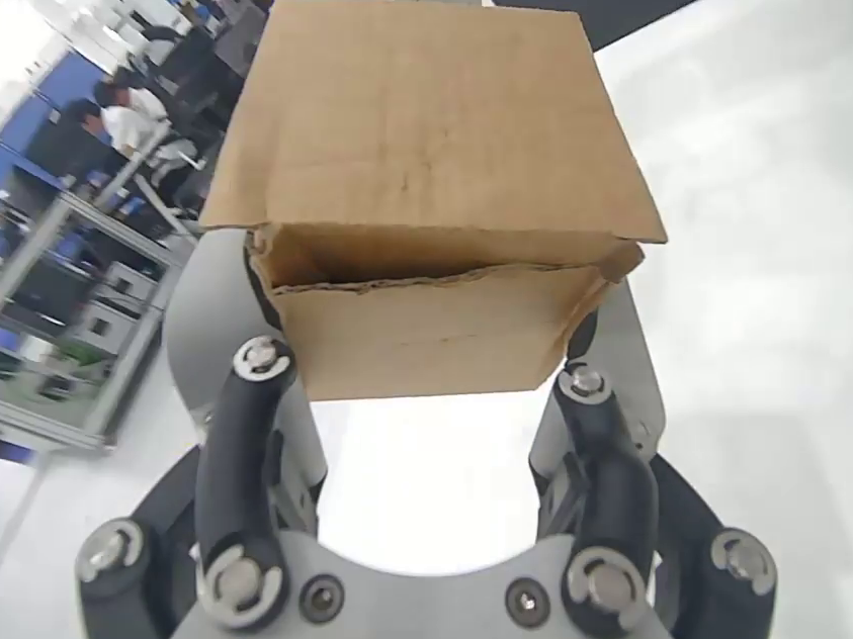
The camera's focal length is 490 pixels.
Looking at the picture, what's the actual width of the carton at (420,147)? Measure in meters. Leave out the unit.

0.085

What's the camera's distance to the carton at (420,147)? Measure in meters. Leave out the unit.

0.098

